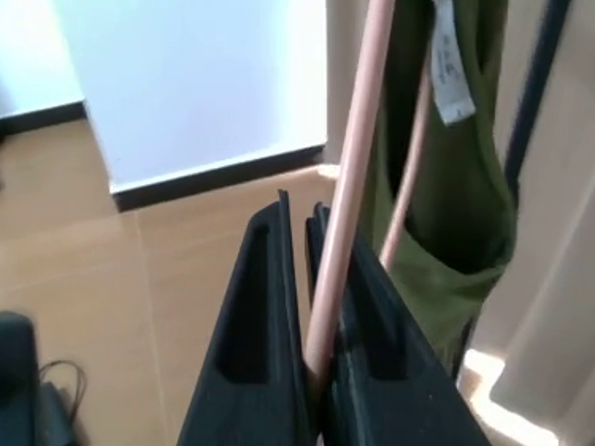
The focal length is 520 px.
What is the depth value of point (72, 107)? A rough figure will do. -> around 2.3 m
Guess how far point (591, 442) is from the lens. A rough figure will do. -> around 0.9 m
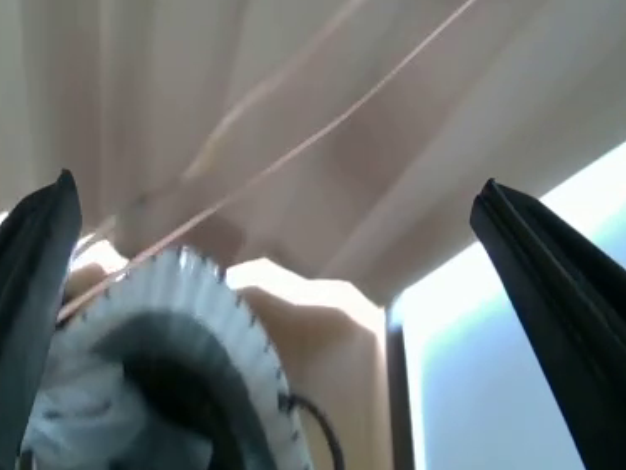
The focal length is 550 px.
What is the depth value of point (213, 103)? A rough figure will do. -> around 0.8 m
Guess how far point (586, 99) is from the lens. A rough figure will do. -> around 0.7 m
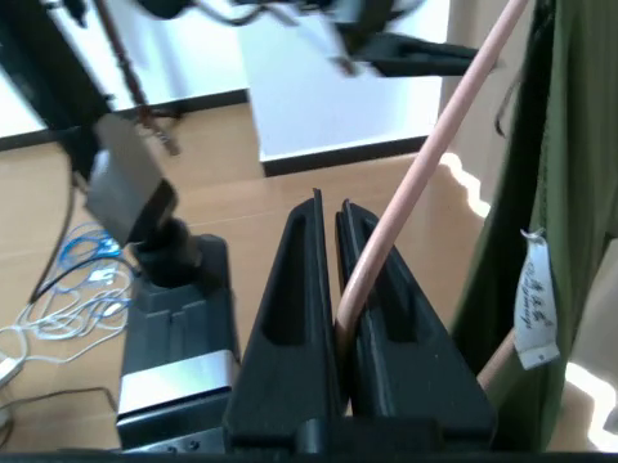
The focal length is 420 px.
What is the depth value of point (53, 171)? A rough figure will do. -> around 2.2 m
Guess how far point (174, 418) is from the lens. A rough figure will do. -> around 0.5 m
